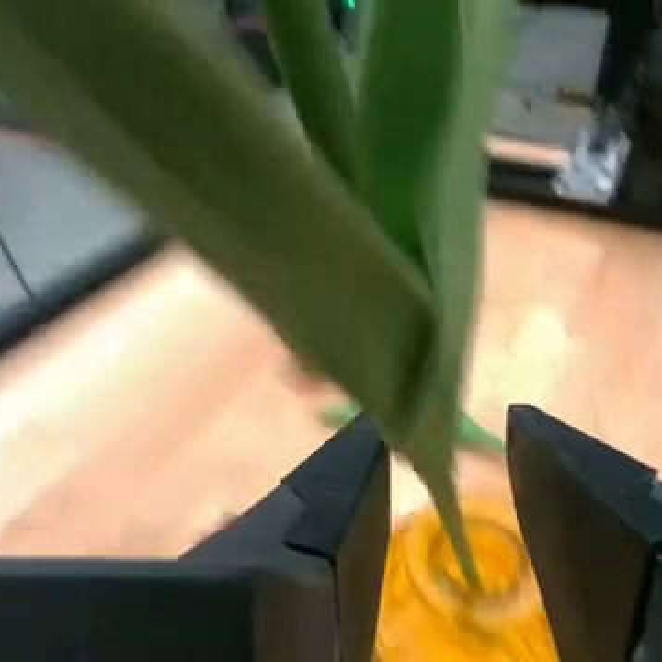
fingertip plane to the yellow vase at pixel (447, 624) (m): 0.033
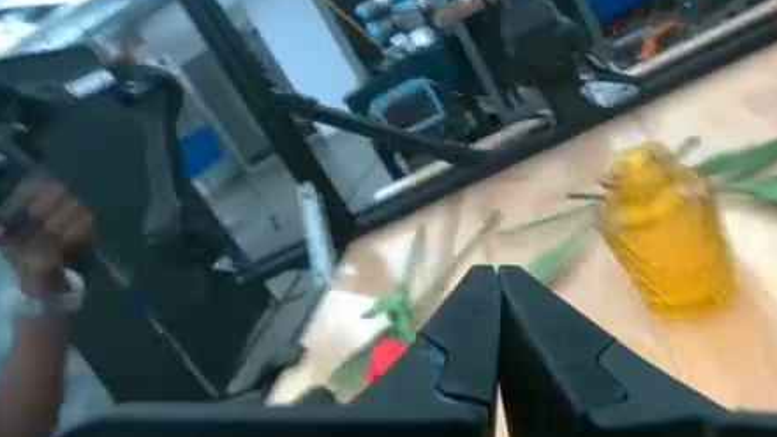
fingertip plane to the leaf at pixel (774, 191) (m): 0.278
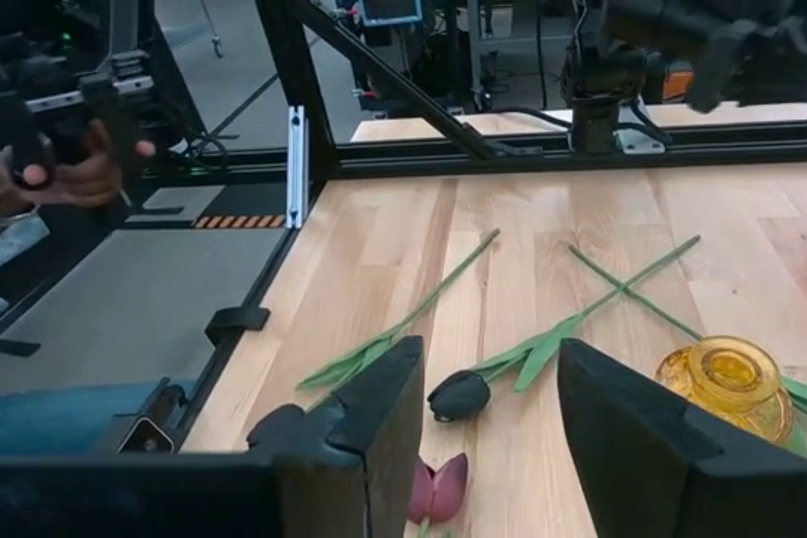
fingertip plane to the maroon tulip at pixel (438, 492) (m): 0.134
